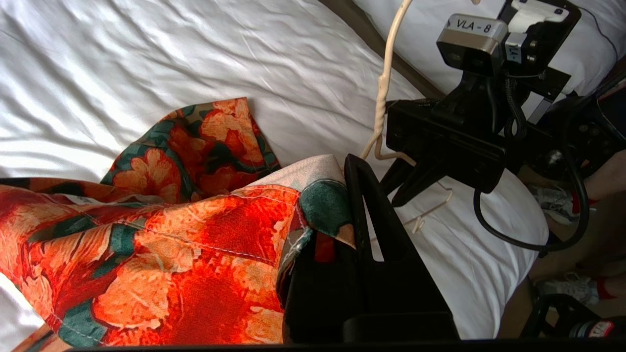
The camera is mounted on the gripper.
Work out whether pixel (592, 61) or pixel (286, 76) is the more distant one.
pixel (592, 61)
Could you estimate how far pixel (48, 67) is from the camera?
16.1 in
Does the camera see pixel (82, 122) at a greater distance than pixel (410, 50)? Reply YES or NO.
NO
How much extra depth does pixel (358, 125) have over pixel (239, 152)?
3.2 in
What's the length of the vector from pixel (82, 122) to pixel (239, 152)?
7.6 in
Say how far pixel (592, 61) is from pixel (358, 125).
34.3 in
